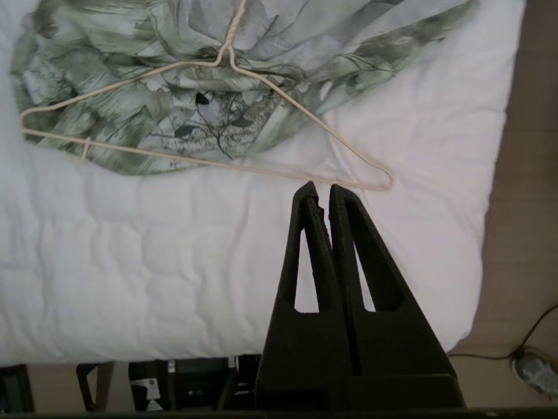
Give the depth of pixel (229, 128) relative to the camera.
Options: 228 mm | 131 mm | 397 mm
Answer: 397 mm
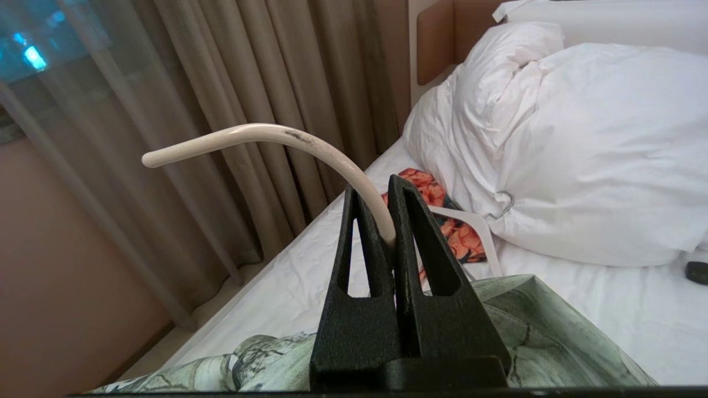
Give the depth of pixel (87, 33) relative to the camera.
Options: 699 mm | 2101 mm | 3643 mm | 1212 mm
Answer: 1212 mm
